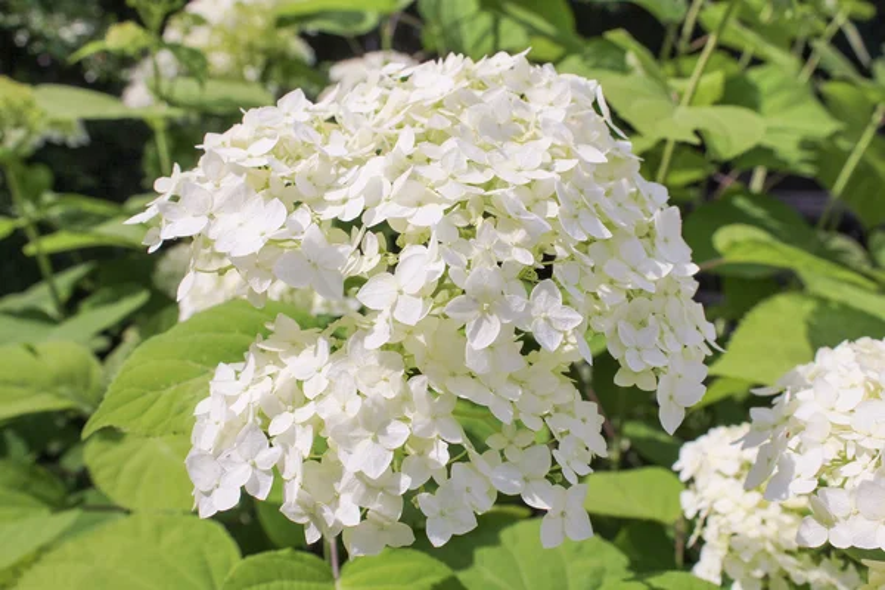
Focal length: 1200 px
distance from camera to the green leaf at column 183, row 369 (centimetres) = 34.1
